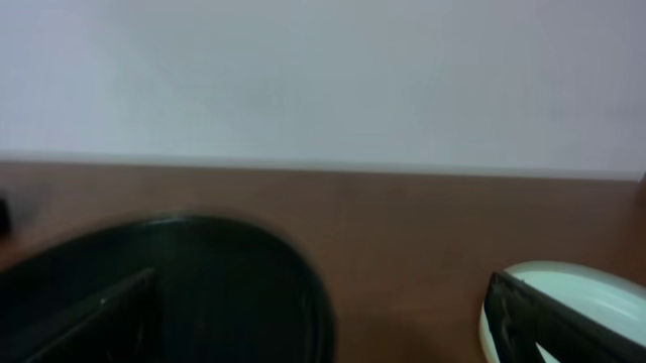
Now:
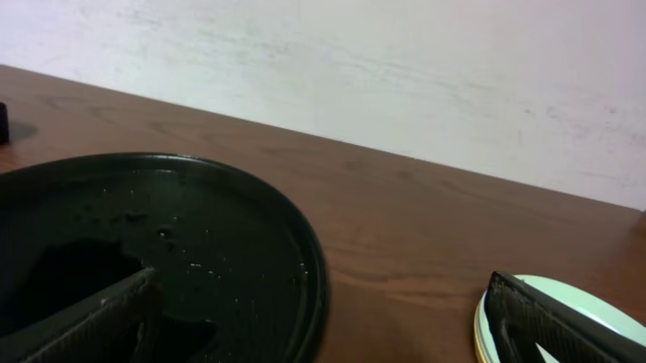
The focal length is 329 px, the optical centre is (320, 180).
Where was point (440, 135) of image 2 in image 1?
[424, 140]
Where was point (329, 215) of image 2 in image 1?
[326, 240]
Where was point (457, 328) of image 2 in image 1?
[467, 331]
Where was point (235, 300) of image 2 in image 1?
[242, 343]
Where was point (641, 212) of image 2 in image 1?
[638, 182]
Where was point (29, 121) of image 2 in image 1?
[30, 202]
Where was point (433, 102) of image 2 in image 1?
[410, 110]
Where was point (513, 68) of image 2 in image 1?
[479, 64]
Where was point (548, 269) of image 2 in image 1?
[553, 254]
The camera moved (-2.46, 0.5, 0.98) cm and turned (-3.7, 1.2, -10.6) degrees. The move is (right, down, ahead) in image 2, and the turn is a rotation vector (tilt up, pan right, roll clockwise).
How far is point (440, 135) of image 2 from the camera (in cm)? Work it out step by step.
Same point in image 1: (424, 140)
Lens distortion: small
Without the rotation = (424, 140) rotated by (3.7, -1.2, 10.6) degrees = (425, 138)
Shift in x = 425 - 440 = -15 px
Pixels from centre = 425 - 320 = 105 px
Depth = (focal length × move right - pixels from centre × move ahead) / shift = (329 × (-2.46) - 105 × 0.98) / (-15) = (-809.34 - 102.9) / (-15) = -912.24 / (-15) = 60.8 cm
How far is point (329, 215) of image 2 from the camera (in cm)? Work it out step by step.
Same point in image 1: (326, 240)
Lens distortion: small
Without the rotation = (326, 240) rotated by (3.7, -1.2, 10.6) degrees = (310, 218)
Shift in x = 310 - 329 = -19 px
Pixels from centre = 310 - 320 = -10 px
Depth = (focal length × move right - pixels from centre × move ahead) / shift = (329 × (-2.46) - (-10) × 0.98) / (-19) = (-809.34 - (-9.8)) / (-19) = -799.54 / (-19) = 42.1 cm
